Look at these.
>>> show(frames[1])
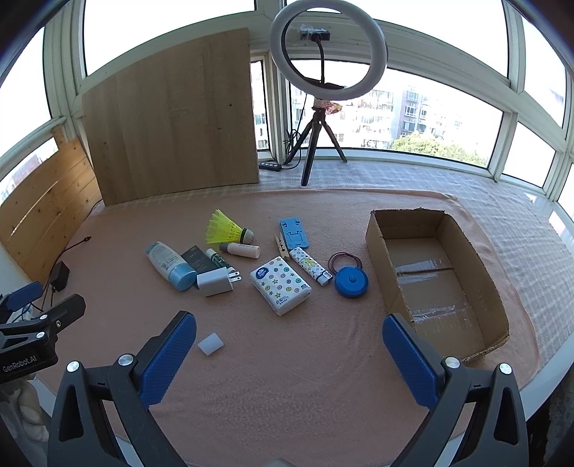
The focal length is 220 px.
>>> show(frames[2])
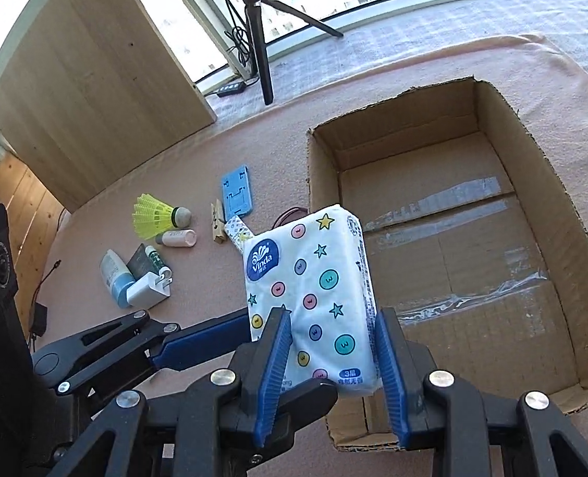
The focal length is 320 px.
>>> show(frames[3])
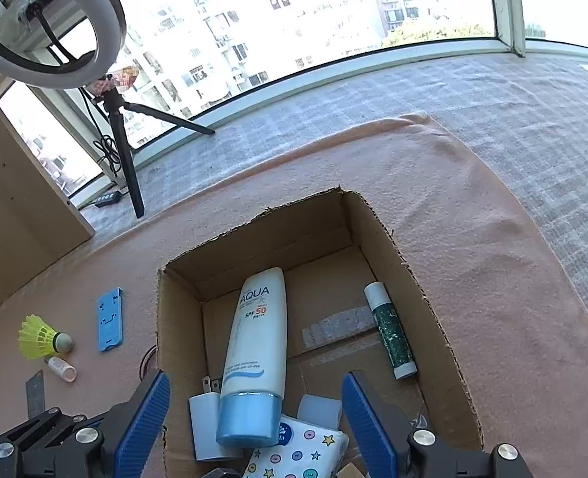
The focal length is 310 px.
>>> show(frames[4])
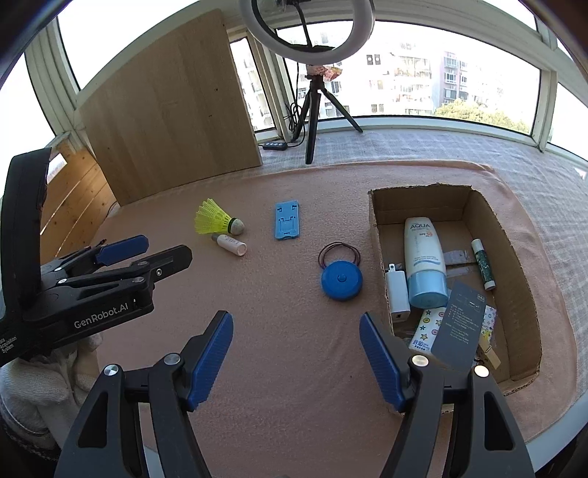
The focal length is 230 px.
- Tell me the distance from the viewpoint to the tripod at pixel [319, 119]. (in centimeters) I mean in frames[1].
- 47 cm
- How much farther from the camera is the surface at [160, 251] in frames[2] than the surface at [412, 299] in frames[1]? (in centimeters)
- 13 cm
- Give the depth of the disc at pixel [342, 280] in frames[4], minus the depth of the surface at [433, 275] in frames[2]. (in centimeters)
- 4 cm
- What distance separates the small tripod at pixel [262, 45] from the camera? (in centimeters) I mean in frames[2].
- 42 cm
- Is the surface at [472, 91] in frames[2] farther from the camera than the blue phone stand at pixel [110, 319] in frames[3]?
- no
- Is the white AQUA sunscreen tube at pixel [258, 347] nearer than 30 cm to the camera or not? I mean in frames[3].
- yes
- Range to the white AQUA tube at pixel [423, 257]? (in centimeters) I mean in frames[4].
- 22 cm
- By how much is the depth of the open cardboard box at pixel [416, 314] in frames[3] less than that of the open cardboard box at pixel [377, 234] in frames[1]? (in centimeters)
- 14 cm
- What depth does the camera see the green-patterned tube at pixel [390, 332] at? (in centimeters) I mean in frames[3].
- 20 cm
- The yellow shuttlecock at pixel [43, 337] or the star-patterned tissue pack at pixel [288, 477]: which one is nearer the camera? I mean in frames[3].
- the star-patterned tissue pack
